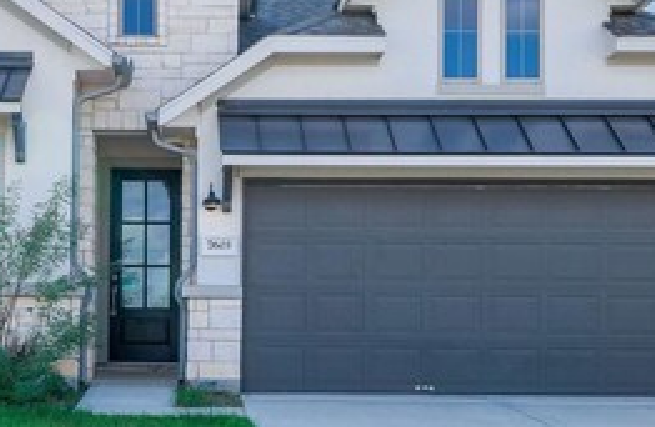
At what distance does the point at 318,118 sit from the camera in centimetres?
1248

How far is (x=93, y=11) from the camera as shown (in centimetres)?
1412

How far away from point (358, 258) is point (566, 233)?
257 cm

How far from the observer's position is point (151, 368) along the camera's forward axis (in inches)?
558

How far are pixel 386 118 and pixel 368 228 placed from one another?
135 centimetres

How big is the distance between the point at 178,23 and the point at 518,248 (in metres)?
5.59

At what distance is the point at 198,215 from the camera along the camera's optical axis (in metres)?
12.4

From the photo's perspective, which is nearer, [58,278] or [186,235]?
[58,278]

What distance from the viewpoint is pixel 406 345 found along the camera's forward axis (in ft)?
40.8

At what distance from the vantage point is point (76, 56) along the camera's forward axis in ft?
41.1

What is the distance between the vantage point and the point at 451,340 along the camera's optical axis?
12.5 meters

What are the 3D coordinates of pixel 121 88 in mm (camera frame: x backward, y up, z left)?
(-13615, 1655, 2752)

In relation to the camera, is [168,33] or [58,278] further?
[168,33]

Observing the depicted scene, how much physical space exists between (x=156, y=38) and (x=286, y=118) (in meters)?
2.81

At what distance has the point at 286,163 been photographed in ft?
39.1

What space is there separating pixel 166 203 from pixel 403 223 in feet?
12.6

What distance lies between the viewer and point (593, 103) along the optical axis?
506 inches

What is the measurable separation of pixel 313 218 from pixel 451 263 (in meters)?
1.78

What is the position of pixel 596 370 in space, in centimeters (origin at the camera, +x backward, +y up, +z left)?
(-1255, -195, -330)

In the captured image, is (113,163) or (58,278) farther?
(113,163)

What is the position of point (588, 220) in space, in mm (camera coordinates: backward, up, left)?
(-12674, -105, -3204)
